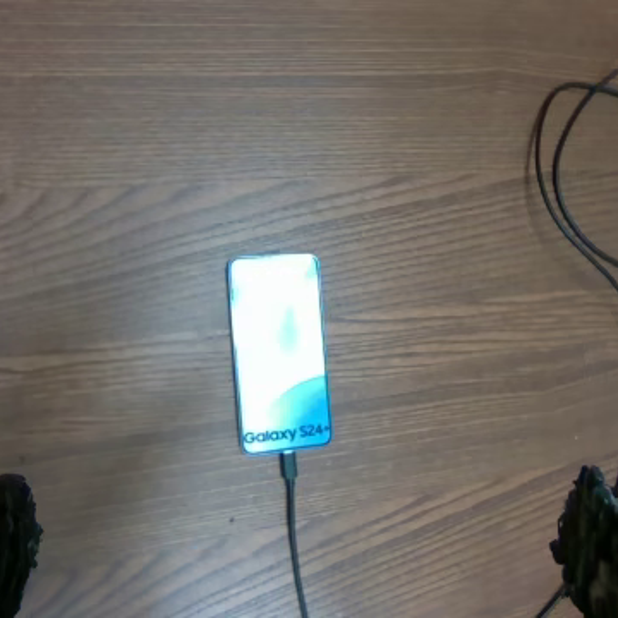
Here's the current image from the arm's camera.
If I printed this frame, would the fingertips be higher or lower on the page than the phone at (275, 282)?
Lower.

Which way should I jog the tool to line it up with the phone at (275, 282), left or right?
Left.

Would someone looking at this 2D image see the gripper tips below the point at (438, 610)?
No.

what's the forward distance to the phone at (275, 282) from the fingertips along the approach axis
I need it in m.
0.348 m.

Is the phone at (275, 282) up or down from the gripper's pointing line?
Down.

